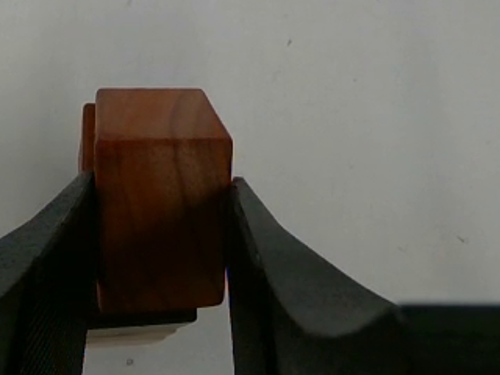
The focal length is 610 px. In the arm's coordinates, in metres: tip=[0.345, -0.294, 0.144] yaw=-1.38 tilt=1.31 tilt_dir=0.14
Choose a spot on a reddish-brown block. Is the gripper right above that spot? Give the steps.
Reddish-brown block: pixel (163, 141)
Where the gripper would land: (162, 190)
Error right in the picture ≈ -0.003 m
Error up in the picture ≈ 0.005 m
Picture right, in the arm's axes = (cos(yaw), sin(yaw)) = (cos(-1.38), sin(-1.38)) = (0.190, -0.982)
Picture up, in the arm's axes = (-sin(yaw), cos(yaw)) = (0.982, 0.190)
Move = error right × picture right + error up × picture up = -0.003 × (0.190, -0.982) + 0.005 × (0.982, 0.190) = (0.004, 0.004) m
New position = tip + move = (0.345, -0.294) + (0.004, 0.004) = (0.349, -0.290) m
Distance to move = √(0.004² + 0.004²) = 0.006 m
Lined up (within 0.02 m)? 0.006 < 0.02, so yes
